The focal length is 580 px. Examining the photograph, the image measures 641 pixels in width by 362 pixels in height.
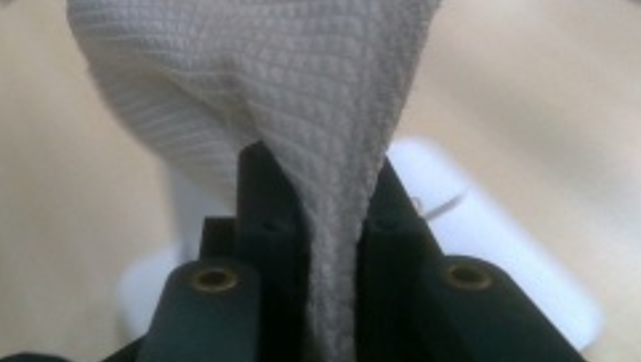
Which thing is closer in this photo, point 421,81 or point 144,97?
point 144,97

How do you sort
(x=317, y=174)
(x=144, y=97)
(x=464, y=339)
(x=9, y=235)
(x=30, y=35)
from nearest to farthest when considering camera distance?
(x=464, y=339) → (x=317, y=174) → (x=144, y=97) → (x=9, y=235) → (x=30, y=35)

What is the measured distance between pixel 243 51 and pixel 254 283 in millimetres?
43

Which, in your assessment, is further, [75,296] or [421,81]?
[421,81]

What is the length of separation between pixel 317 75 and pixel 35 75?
28.0 centimetres

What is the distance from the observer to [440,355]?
67mm

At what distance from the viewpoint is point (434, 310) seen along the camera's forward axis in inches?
2.75

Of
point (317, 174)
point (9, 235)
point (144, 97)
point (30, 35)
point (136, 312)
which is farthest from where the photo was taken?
point (30, 35)

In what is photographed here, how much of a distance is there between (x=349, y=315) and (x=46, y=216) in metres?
0.215

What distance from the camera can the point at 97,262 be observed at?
245 millimetres

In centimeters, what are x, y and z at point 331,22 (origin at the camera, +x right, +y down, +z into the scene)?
(0.1, -2.4, 8.7)

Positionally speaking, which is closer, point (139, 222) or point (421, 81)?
point (139, 222)

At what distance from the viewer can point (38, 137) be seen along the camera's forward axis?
28.4cm

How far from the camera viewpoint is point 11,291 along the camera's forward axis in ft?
0.753

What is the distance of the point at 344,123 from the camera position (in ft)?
0.279

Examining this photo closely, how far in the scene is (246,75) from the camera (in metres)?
0.096

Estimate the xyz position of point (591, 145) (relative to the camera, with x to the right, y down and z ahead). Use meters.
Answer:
(0.152, -0.021, 0.345)

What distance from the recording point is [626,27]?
0.440 metres

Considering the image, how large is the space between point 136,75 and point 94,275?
14.0 cm

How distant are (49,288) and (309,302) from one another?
0.617ft

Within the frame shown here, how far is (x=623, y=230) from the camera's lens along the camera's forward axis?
30.5 cm

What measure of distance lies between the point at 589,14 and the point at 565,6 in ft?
0.057

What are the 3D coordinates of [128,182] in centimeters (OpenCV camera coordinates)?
(-9.4, 0.1, 27.4)
